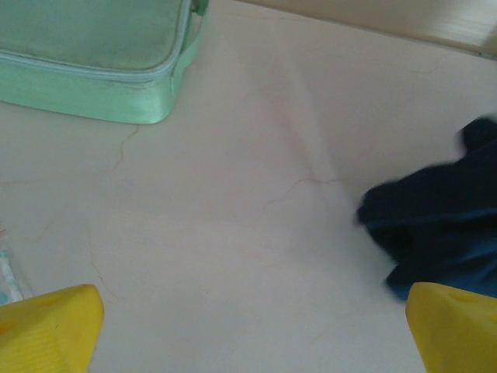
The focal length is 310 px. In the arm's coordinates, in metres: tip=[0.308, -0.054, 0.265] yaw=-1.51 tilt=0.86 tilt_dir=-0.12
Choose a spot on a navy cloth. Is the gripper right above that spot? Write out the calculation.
Navy cloth: at (432, 217)
Going straight down, the gripper lands at: (204, 308)
Error right in the image: about 0.183 m
Error up in the image: about 0.070 m
Image right, in the arm's axes = (cos(yaw), sin(yaw)) = (cos(-1.51), sin(-1.51)) = (0.061, -0.998)
Image up, in the arm's axes = (-sin(yaw), cos(yaw)) = (0.998, 0.061)
Move = error right * image right + error up * image up = 0.183 * (0.061, -0.998) + 0.070 * (0.998, 0.061) = (0.081, -0.178) m
New position = tip + move = (0.308, -0.054) + (0.081, -0.178) = (0.389, -0.232) m
Length of the move = sqrt(0.081^2 + (-0.178)^2) = 0.196 m
Lined up (within 0.02 m)? 0.196 >= 0.02, so no
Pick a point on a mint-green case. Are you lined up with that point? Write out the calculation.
Mint-green case: at (109, 60)
Going straight down, the gripper lands at: (204, 308)
Error right in the image: about -0.111 m
Error up in the image: about 0.229 m
Image right, in the arm's axes = (cos(yaw), sin(yaw)) = (cos(-1.51), sin(-1.51)) = (0.061, -0.998)
Image up, in the arm's axes = (-sin(yaw), cos(yaw)) = (0.998, 0.061)
Move = error right * image right + error up * image up = -0.111 * (0.061, -0.998) + 0.229 * (0.998, 0.061) = (0.222, 0.125) m
New position = tip + move = (0.308, -0.054) + (0.222, 0.125) = (0.530, 0.071) m
Length of the move = sqrt(0.222^2 + 0.125^2) = 0.255 m
Lined up (within 0.02 m)? 0.255 >= 0.02, so no
